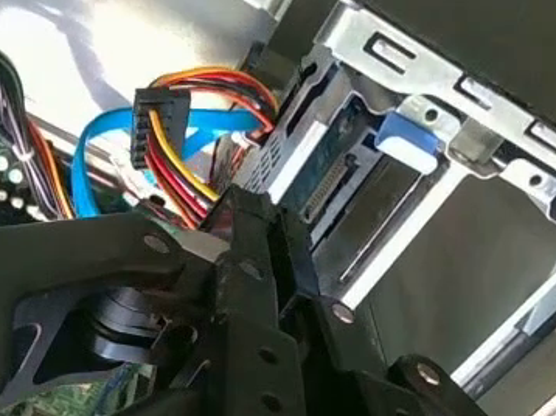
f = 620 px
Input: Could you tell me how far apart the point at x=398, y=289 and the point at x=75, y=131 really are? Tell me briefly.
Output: The Euclidean distance from the point at x=398, y=289 to the point at x=75, y=131 measures 188 millimeters.
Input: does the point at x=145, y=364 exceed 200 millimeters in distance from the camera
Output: nope
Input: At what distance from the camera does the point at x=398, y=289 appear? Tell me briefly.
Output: In this image, the depth of the point at x=398, y=289 is roughly 305 millimeters.
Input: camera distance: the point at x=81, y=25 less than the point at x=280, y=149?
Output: nope
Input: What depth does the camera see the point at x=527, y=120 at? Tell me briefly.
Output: From the lens, the point at x=527, y=120 is about 158 millimeters away.
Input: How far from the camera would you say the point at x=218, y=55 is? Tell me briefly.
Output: Measured from the camera, the point at x=218, y=55 is 315 millimeters away.
